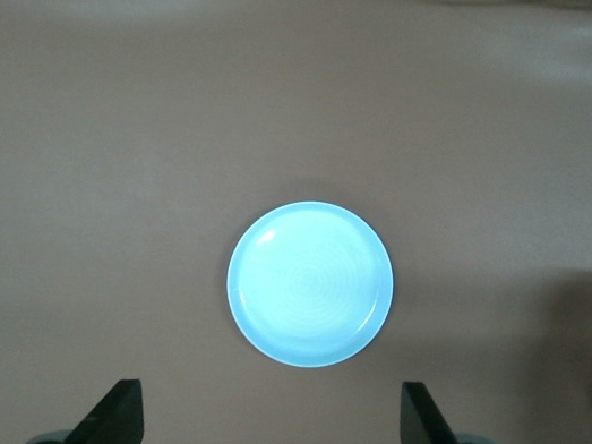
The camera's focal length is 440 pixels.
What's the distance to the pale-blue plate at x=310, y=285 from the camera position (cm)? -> 50.2 cm
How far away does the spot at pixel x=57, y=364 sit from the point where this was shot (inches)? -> 19.8 in
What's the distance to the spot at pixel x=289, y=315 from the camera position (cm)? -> 49.9 cm
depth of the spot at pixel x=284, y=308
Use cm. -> 50.0 cm
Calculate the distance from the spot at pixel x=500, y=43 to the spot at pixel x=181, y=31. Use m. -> 0.376 m
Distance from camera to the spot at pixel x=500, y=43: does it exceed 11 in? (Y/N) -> Y
